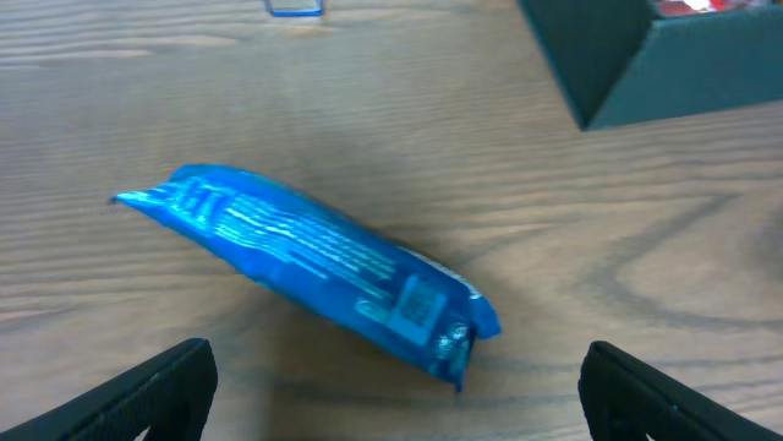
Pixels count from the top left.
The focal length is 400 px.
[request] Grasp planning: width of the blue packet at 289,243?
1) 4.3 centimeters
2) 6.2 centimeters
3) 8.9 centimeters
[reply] 1) 4.3 centimeters
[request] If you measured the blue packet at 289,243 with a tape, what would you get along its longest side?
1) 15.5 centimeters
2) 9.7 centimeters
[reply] 1) 15.5 centimeters
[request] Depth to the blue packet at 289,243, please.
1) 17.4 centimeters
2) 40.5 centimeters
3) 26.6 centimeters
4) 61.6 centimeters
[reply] 1) 17.4 centimeters
